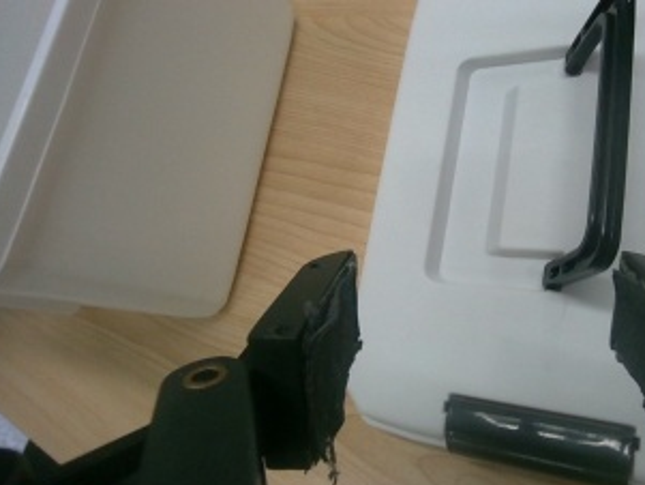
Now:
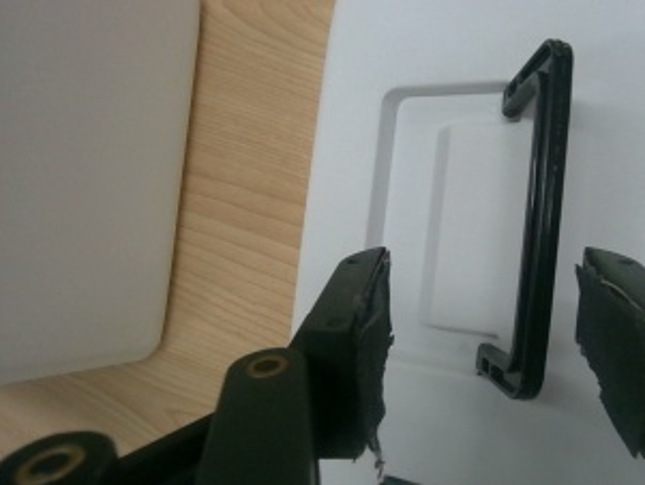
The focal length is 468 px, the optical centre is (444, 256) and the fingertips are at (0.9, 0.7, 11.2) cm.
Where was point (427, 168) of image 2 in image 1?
[496, 122]
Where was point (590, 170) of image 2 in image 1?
out of view
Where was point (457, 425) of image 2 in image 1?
[522, 340]
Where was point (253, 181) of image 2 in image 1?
[329, 157]
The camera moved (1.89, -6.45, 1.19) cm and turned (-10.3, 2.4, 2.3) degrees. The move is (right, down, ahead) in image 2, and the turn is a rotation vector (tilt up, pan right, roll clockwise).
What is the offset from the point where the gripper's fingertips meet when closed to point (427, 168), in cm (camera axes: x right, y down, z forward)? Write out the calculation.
Match in image 1: (496, 122)
Lens distortion: small
Corrected for the turn = (496, 122) rotated by (10.3, -2.4, -2.3) degrees = (472, 24)
Parallax in y = 24 - 168 = -144 px
Pixels from centre = 24 - 256 = -232 px
Depth = (focal length * move down - pixels from centre * move ahead) / parallax = (468 * (-6.45) - (-232) * 1.19) / (-144) = (-3018.6 - (-276.08)) / (-144) = -2742.52 / (-144) = 19.0 cm
Right of the camera = (x - centre x) * depth / focal length = (427 - 444) * 19.0 / 468 = -0.7 cm
Down from the camera = (y - centre y) * depth / focal length = (168 - 256) * 19.0 / 468 = -3.6 cm
Offset = (right, down, depth) - fingertips = (-0.7, -3.6, 19.0) - (0.9, 0.7, 11.2) = (-1.6, -4.3, 7.8) cm
Is that point where the fingertips would close? no
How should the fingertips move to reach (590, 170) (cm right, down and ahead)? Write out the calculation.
Match in image 1: out of view, so can't triangulate
Depth by eye ≈ 16.3 cm
Right of the camera = (x - centre x) * depth / focal length = (590 - 444) * 16.3 / 468 = 5.1 cm
Down from the camera = (y - centre y) * depth / focal length = (170 - 256) * 16.3 / 468 = -3.0 cm
Offset = (right, down, depth) - fingertips = (5.1, -3.0, 16.3) - (0.9, 0.7, 11.2) = (4.2, -3.7, 5.1) cm
Is that point where the fingertips would close? no
